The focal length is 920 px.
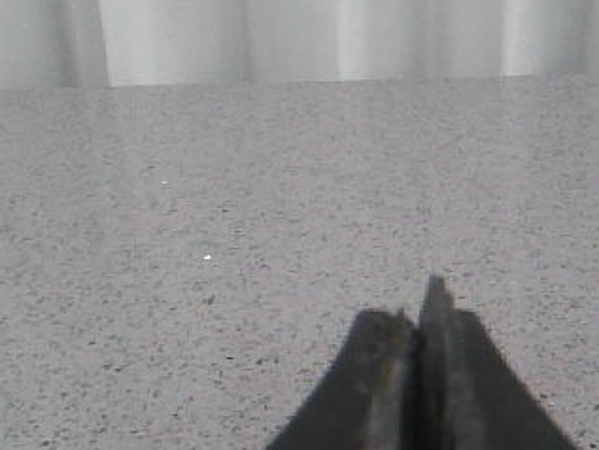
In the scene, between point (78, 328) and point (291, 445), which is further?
point (78, 328)

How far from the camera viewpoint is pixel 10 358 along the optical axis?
43.0 cm

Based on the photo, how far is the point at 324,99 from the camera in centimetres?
69.9

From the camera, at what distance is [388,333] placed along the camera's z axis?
0.11 m

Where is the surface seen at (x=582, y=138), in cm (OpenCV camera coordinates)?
(18.9, -5.7, 60.1)

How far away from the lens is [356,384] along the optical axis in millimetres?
99

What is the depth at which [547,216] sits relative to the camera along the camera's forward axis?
507mm

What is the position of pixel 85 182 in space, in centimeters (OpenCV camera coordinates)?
(-12.9, -2.7, 58.9)

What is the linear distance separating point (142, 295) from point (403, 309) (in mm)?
127

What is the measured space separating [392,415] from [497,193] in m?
0.46

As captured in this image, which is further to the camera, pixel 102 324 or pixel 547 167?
pixel 547 167

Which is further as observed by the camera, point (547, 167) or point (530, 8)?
point (530, 8)

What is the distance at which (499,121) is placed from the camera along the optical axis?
2.089ft

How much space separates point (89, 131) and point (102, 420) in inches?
12.66

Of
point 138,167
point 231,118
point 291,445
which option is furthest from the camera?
point 231,118

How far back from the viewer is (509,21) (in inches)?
28.05

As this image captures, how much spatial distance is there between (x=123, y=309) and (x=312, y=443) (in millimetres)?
380

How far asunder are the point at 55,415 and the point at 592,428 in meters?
0.21

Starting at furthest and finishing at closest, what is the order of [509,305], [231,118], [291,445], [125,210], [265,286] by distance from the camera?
[231,118], [125,210], [265,286], [509,305], [291,445]

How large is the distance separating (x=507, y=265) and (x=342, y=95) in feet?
0.91

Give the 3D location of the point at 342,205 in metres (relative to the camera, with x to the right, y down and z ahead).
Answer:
(0.025, -0.011, 0.536)

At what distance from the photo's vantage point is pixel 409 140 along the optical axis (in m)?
0.61

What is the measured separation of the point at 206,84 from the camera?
2.453 feet
